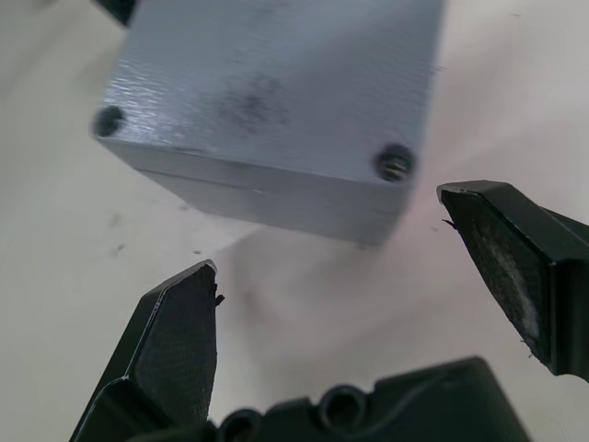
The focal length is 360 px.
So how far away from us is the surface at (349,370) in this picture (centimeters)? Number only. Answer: 11.2
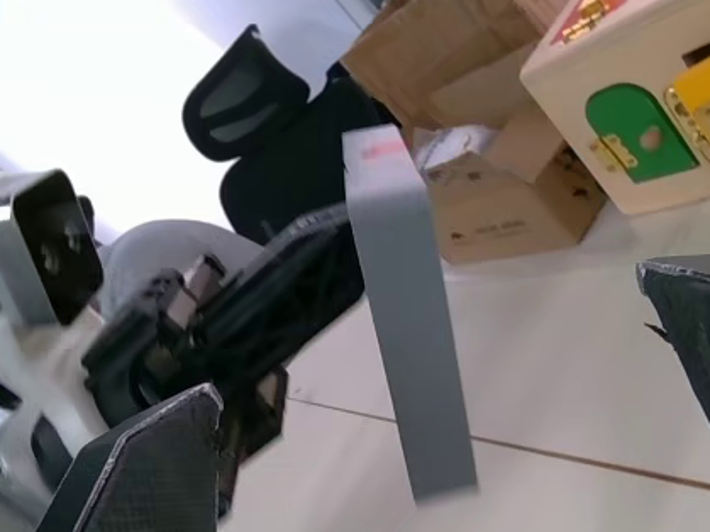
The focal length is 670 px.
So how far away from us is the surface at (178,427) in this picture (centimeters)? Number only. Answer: 9.4
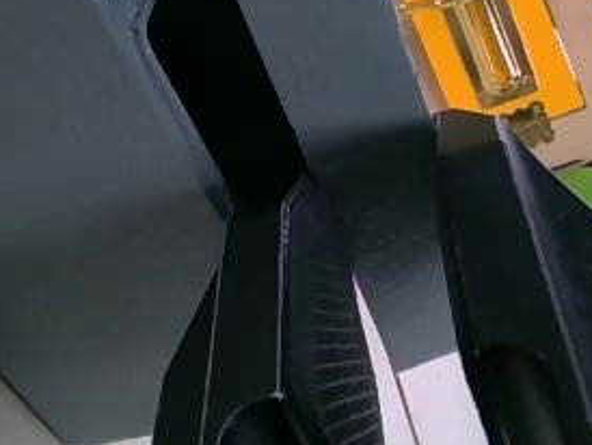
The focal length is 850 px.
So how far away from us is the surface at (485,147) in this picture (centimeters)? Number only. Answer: 8.2
